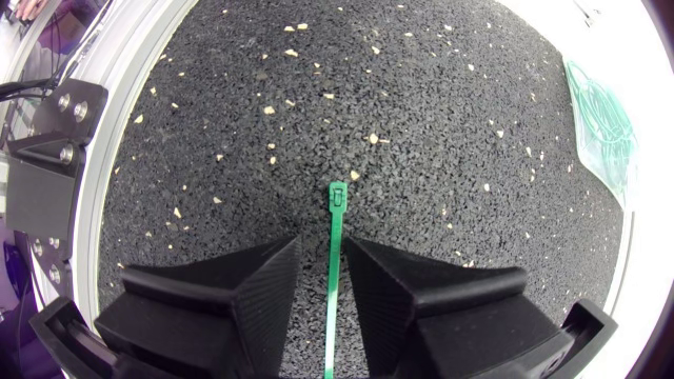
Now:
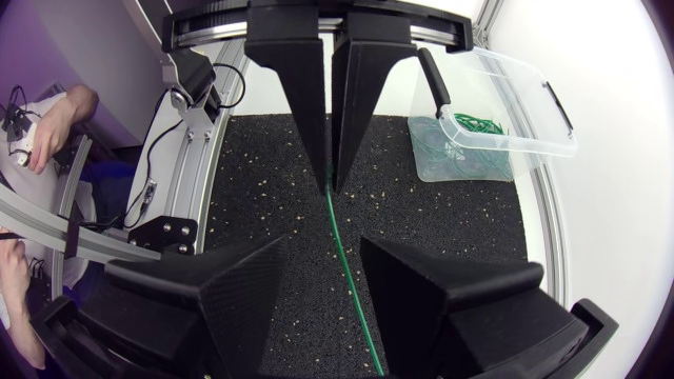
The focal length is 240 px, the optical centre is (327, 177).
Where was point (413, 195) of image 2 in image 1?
[569, 179]
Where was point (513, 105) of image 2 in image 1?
out of view
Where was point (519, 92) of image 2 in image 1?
out of view
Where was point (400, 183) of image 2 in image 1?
[560, 148]
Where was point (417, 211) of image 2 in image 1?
[569, 209]
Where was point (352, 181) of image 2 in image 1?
[502, 101]
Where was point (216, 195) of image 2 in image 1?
[179, 41]
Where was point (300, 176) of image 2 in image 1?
[397, 41]
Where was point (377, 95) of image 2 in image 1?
moved
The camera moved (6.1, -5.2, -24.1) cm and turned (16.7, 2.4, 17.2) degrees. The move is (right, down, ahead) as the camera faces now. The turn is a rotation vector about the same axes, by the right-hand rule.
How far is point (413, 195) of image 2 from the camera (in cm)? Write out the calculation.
Same point in image 1: (569, 179)
Lens distortion: too large to triangulate
Depth by eye ≈ 37.9 cm
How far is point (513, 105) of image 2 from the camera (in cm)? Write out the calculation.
Same point in image 1: out of view, so can't triangulate
Depth by eye ≈ 37.9 cm
